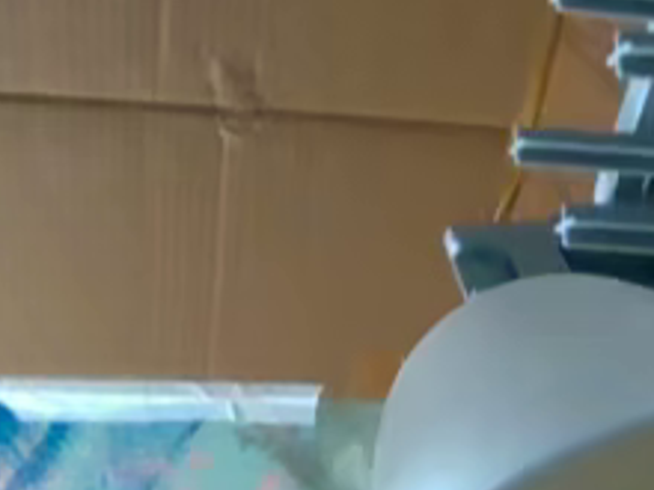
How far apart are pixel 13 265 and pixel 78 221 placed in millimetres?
53

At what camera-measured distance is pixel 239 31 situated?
0.546 m

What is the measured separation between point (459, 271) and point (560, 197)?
0.233m

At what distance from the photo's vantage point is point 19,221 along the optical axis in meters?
0.591

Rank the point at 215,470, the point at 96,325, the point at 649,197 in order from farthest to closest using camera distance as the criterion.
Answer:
the point at 215,470 > the point at 96,325 > the point at 649,197

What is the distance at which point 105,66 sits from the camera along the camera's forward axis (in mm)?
548

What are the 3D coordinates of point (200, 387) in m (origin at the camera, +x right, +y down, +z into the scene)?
(-0.088, 0.100, 0.670)

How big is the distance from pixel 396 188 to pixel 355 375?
0.147 m

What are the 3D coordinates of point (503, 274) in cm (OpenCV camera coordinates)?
(6.7, 1.2, 36.9)

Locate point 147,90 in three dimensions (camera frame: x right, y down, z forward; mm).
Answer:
(-102, -87, 557)

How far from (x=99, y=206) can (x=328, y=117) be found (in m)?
0.149

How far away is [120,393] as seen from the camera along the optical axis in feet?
2.185

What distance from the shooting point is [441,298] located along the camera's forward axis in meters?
0.650

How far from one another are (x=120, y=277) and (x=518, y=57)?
279 millimetres

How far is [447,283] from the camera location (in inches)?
25.44

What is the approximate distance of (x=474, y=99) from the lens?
22.79 inches

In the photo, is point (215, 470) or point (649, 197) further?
point (215, 470)

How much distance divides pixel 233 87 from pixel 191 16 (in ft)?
0.152

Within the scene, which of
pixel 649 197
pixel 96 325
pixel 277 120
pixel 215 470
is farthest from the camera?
pixel 215 470

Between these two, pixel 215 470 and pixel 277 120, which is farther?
pixel 215 470

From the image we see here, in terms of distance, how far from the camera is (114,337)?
2.099 feet

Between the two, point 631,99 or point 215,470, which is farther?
point 215,470

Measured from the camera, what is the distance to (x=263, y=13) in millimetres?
541
